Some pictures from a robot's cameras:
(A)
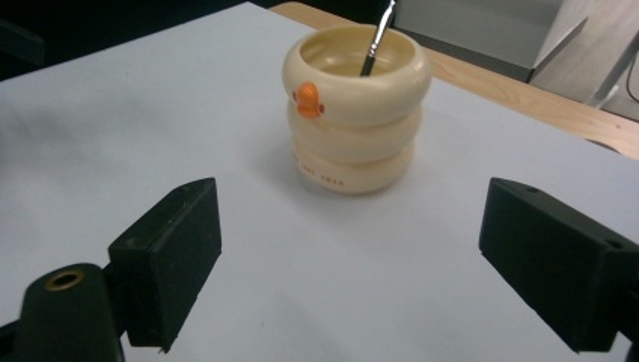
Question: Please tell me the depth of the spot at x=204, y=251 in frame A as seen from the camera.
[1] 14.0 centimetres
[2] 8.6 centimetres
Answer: [2] 8.6 centimetres

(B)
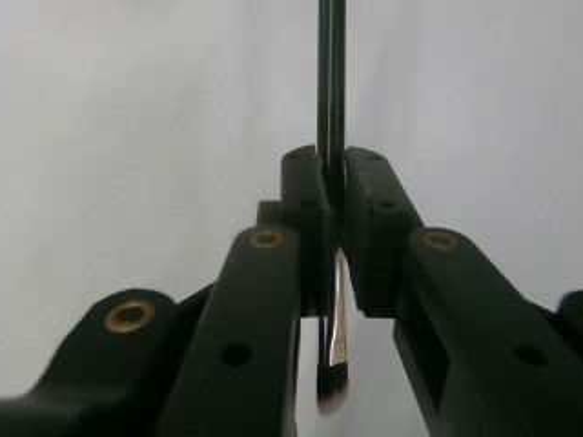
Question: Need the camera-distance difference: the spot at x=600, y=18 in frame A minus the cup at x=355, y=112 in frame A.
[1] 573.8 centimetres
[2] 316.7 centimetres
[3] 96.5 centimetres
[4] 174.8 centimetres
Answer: [4] 174.8 centimetres

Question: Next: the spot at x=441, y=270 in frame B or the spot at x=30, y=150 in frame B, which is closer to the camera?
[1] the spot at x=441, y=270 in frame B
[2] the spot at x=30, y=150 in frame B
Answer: [1] the spot at x=441, y=270 in frame B

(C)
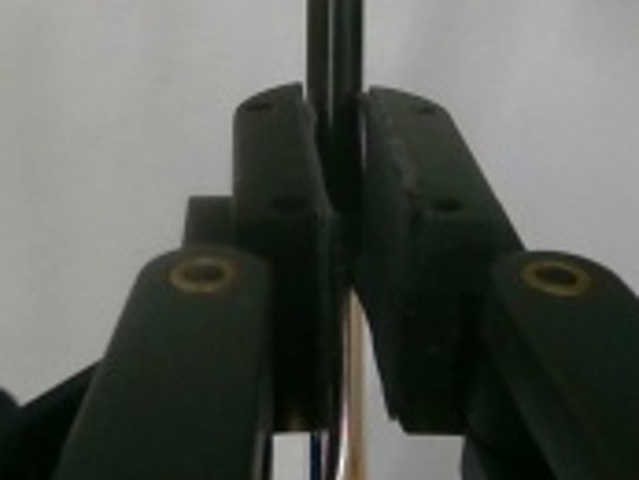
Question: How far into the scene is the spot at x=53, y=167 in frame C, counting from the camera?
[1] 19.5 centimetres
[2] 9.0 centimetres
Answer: [1] 19.5 centimetres

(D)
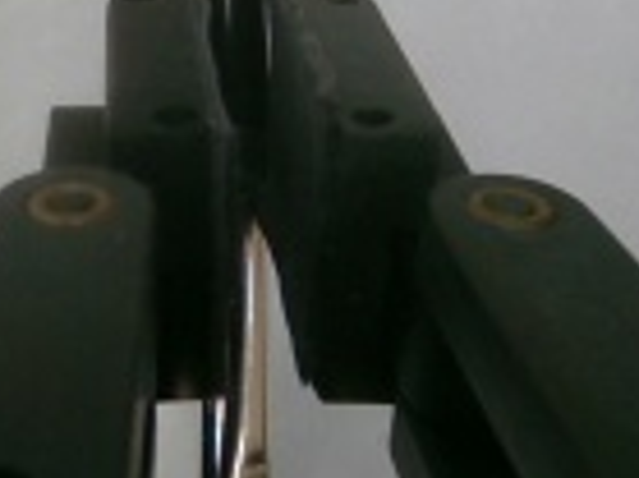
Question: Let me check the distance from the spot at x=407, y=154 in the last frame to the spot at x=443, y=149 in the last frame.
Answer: 0.4 centimetres

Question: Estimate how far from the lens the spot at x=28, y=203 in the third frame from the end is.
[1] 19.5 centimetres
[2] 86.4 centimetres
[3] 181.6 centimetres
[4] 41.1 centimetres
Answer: [1] 19.5 centimetres

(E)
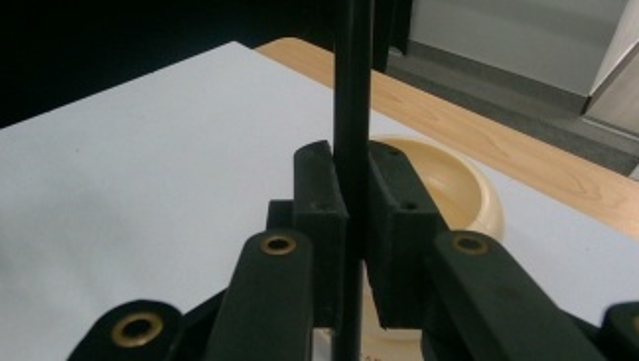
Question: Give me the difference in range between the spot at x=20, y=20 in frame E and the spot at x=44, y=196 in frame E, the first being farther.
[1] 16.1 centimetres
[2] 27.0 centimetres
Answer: [2] 27.0 centimetres

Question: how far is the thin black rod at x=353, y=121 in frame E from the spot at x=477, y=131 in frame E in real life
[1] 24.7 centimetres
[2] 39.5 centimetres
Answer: [2] 39.5 centimetres

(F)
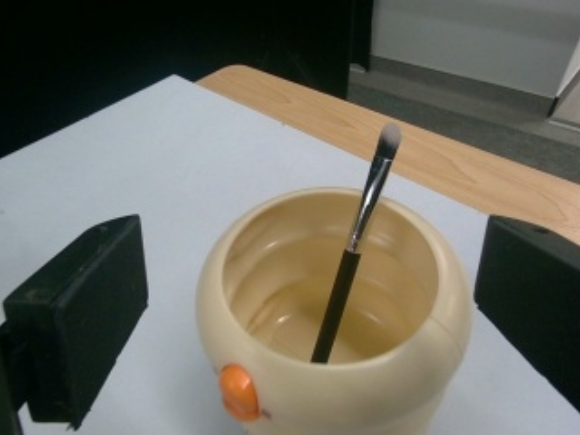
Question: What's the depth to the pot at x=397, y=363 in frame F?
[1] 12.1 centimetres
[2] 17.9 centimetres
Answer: [1] 12.1 centimetres

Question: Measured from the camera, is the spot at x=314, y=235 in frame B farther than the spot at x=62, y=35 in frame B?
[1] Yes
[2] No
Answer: [2] No

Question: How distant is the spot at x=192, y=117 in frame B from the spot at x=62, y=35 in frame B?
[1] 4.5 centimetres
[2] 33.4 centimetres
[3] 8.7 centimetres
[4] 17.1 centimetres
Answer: [3] 8.7 centimetres

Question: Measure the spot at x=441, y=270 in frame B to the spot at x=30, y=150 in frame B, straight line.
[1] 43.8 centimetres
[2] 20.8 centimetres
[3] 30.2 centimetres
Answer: [2] 20.8 centimetres

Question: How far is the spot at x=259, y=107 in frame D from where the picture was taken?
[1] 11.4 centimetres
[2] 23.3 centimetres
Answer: [1] 11.4 centimetres

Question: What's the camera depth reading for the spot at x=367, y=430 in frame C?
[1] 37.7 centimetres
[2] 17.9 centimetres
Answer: [2] 17.9 centimetres

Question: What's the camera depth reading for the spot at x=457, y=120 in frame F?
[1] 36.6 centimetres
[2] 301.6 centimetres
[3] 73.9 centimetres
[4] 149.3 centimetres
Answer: [4] 149.3 centimetres

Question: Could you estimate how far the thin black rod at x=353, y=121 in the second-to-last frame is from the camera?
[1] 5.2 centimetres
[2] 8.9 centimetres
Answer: [2] 8.9 centimetres

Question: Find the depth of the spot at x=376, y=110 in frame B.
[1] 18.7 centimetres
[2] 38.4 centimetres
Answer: [1] 18.7 centimetres

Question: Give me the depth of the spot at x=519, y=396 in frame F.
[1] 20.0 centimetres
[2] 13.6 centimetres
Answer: [1] 20.0 centimetres

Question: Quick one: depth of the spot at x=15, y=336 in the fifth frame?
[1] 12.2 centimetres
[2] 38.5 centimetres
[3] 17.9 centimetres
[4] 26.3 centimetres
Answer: [4] 26.3 centimetres

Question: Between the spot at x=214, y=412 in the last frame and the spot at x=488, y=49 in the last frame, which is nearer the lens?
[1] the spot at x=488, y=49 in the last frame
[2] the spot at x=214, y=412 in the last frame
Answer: [2] the spot at x=214, y=412 in the last frame

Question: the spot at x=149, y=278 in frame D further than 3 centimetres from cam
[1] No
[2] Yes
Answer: [2] Yes

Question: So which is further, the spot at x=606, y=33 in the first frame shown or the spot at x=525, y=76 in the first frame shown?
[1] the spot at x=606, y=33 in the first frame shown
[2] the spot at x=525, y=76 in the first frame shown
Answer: [1] the spot at x=606, y=33 in the first frame shown

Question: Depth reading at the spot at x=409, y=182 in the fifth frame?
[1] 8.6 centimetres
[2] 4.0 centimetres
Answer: [1] 8.6 centimetres

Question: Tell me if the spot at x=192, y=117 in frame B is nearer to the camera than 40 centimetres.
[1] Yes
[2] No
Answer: [1] Yes

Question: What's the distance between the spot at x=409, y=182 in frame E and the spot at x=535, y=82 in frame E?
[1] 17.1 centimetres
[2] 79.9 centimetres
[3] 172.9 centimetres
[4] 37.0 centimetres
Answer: [3] 172.9 centimetres

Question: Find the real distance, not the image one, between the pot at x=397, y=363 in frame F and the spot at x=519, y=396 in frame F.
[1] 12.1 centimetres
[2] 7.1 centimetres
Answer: [1] 12.1 centimetres

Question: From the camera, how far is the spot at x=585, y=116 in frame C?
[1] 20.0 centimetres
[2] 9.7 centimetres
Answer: [1] 20.0 centimetres

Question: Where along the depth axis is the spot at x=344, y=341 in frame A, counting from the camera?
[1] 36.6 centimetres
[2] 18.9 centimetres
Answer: [2] 18.9 centimetres

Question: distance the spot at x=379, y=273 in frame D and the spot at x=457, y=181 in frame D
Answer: 1.1 centimetres

